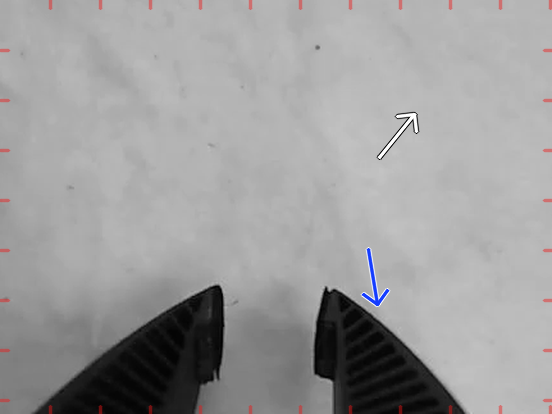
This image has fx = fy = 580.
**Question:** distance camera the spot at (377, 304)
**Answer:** The range from the camera to the spot at (377, 304) is 143 mm.

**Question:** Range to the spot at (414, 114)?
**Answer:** As far as I can tell, the spot at (414, 114) is 149 mm from the camera.

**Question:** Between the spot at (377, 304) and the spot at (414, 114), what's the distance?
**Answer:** The spot at (377, 304) and the spot at (414, 114) are 48 mm apart.

